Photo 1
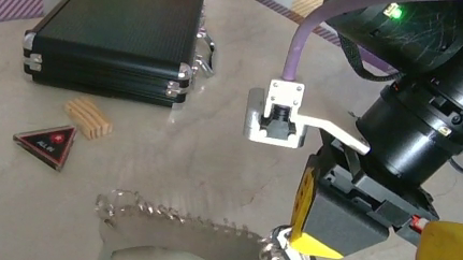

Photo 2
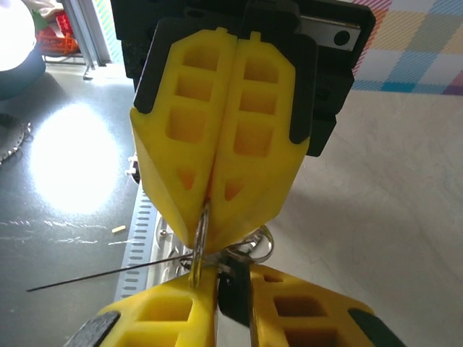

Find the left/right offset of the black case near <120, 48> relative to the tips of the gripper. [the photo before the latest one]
3.8 inches left
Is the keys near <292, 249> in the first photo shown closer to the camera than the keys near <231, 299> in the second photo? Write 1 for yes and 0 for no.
0
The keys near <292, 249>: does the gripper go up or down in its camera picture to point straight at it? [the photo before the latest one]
down
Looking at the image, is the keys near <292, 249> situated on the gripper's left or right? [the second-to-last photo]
right
